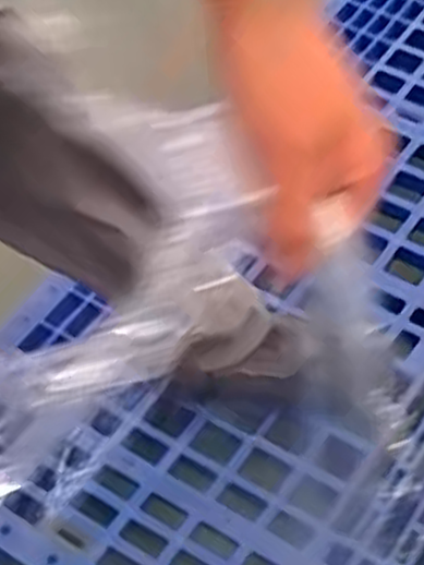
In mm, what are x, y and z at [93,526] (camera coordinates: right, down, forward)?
(-126, 258, 884)

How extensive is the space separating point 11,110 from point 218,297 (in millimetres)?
287

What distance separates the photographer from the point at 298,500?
88.8 centimetres

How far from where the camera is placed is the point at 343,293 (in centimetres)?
106.5

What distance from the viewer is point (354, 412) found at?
94.5 cm

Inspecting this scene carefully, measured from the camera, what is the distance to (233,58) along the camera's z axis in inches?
13.94

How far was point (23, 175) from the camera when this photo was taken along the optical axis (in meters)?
0.650

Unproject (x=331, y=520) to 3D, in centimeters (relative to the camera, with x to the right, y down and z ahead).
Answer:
(12.6, 25.2, 86.6)

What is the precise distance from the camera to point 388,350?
3.287ft

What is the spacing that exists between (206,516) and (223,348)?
0.190 meters

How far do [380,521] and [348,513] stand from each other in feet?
0.118

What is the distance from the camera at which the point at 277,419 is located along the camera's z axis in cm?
97.3

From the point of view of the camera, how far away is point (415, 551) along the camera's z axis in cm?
83.5

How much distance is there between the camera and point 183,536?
87.3cm

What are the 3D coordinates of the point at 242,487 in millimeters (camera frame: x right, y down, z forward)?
(33, 223, 907)
